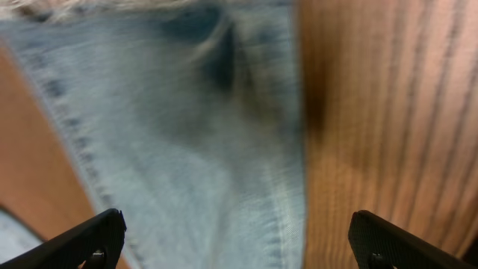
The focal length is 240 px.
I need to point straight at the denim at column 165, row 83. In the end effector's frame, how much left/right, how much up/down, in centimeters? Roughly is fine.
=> You'd move 3 centimeters to the left and 5 centimeters up.
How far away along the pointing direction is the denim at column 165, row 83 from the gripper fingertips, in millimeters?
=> 35 millimeters.
